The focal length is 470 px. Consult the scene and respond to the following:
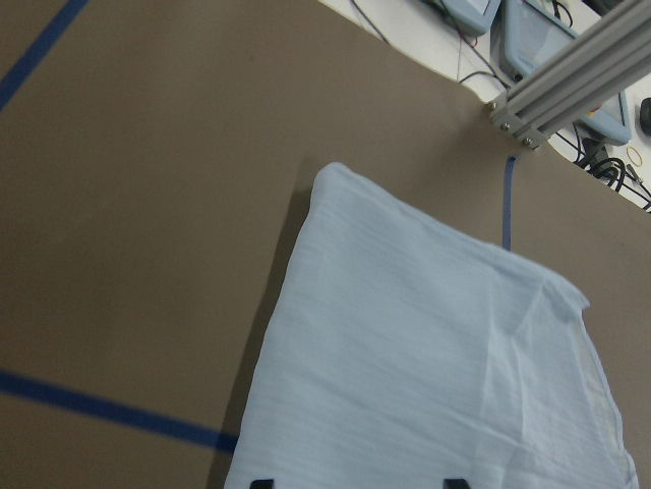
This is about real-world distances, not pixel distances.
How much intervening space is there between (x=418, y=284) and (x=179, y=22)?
26.9cm

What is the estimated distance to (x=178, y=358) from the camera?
0.265m

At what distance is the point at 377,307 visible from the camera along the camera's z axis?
339mm

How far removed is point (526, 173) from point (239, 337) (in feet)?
1.204

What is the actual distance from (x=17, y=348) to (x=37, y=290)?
30mm

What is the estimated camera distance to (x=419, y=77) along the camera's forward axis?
18.68 inches

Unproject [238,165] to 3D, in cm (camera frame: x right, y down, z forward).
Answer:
(-6.1, -5.7, 33.3)

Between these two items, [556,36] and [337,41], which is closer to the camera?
[337,41]

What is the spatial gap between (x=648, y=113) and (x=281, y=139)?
96.0 centimetres

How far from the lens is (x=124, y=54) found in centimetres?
32.2

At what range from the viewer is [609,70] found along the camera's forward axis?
1.377 feet

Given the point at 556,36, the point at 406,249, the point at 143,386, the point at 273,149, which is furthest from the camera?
the point at 556,36

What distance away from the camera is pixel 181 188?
30.5 cm

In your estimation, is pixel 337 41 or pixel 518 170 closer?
pixel 337 41

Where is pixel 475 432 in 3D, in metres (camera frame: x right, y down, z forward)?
(0.108, 0.134, 0.342)

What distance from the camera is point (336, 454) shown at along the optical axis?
11.23 inches

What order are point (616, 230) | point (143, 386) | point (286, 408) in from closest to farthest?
1. point (143, 386)
2. point (286, 408)
3. point (616, 230)

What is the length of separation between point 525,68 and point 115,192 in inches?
27.17

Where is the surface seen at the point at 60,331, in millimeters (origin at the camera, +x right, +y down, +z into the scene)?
(-136, 43, 243)

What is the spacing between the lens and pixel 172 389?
258 millimetres

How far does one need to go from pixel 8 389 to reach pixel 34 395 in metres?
0.011

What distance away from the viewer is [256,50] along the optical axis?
1.253ft
